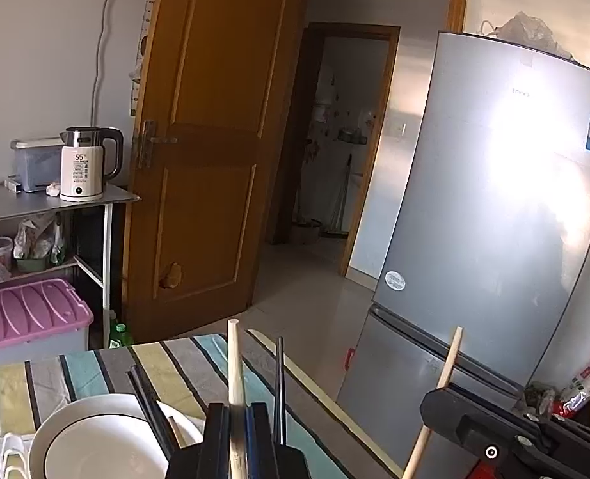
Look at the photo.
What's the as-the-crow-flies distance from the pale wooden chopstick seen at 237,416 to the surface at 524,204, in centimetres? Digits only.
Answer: 88
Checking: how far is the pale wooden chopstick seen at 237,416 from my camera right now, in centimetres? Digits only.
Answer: 11
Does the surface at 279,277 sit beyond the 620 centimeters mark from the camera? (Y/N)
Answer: N
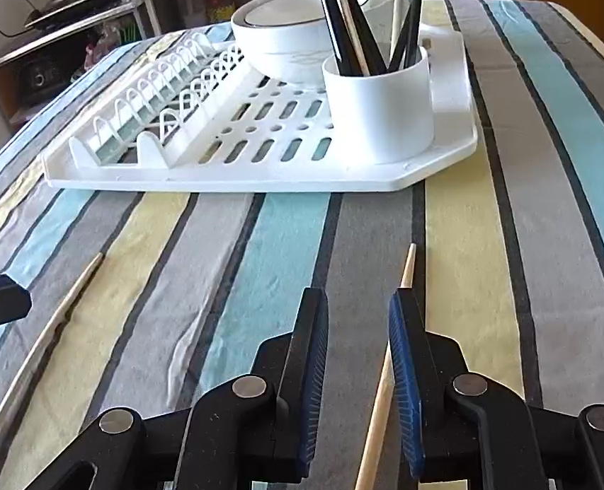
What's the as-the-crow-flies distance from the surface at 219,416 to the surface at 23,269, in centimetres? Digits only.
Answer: 29
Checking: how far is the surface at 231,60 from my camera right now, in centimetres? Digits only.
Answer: 43
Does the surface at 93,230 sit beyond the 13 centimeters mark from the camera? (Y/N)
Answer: Y
